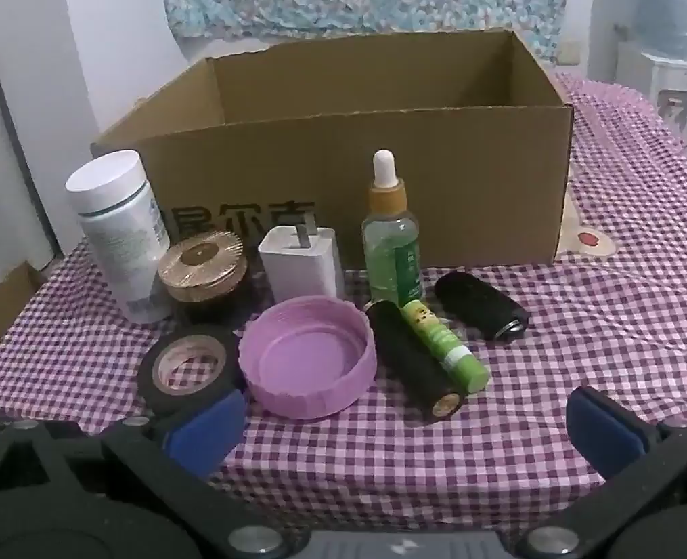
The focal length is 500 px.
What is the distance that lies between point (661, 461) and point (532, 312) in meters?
0.23

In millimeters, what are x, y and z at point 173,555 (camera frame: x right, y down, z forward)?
(-21, 33, 52)

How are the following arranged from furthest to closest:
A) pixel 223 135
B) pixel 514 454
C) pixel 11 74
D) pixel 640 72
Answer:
pixel 640 72
pixel 11 74
pixel 223 135
pixel 514 454

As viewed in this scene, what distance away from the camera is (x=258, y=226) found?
331mm

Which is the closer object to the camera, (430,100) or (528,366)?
(528,366)

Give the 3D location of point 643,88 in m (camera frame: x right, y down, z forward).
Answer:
(0.874, -0.576, 1.248)

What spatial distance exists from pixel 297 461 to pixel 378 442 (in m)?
0.04

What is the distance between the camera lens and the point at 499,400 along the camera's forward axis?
24.2cm

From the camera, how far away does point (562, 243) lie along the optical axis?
332 mm

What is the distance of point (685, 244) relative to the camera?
1.025ft

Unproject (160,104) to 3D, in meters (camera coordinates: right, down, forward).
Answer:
(-0.155, -0.143, 0.389)

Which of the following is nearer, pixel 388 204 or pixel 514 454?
pixel 514 454

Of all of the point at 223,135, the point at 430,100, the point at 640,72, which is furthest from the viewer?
the point at 640,72

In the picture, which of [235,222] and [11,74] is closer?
[235,222]

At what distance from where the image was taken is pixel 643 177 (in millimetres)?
395

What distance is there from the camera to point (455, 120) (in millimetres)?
266

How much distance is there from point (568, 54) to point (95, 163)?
5.120 feet

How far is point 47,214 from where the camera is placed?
124.3 centimetres

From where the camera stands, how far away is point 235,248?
1.006 feet

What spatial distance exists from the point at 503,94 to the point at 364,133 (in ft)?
0.77

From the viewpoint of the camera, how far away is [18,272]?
1.15 meters

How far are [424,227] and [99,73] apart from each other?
1.12 m

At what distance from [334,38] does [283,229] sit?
23.7 centimetres
